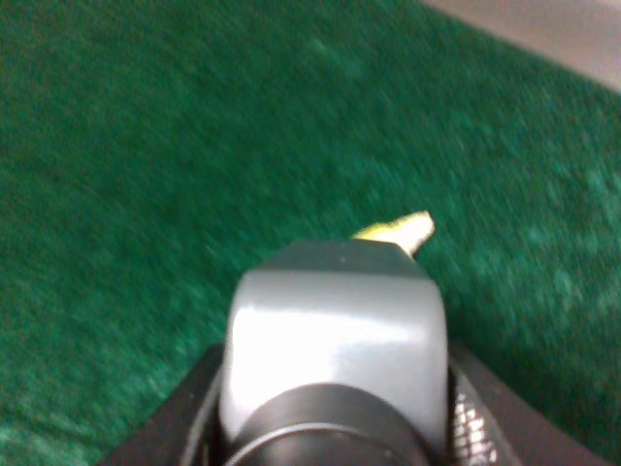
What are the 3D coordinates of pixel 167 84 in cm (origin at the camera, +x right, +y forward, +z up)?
(-7.5, 30.8, 7.7)

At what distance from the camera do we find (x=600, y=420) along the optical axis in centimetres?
34.9

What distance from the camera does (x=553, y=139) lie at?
1.090 feet

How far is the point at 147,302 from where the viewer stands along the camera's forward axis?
1.034 feet

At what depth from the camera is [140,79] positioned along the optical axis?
0.31 m

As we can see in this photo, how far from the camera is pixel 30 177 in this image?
30.4cm

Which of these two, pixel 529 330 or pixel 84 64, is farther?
pixel 529 330

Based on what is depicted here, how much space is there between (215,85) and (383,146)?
0.10 m

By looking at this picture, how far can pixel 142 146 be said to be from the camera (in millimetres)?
309

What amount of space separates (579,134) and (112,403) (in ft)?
0.97

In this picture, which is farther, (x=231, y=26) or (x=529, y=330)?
(x=529, y=330)

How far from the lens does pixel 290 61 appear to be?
0.31 m

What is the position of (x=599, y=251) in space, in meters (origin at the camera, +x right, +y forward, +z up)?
(0.163, 0.340, -0.010)

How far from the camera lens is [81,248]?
0.31m

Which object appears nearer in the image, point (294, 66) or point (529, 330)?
point (294, 66)

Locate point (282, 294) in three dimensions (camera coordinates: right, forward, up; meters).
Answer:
(-0.005, 0.100, -0.010)

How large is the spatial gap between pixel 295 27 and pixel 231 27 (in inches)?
1.31

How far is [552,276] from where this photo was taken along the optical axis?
338 millimetres

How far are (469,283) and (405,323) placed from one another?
0.25 m

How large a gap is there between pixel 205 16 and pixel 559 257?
23.4 cm

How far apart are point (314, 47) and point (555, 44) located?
13.4 centimetres
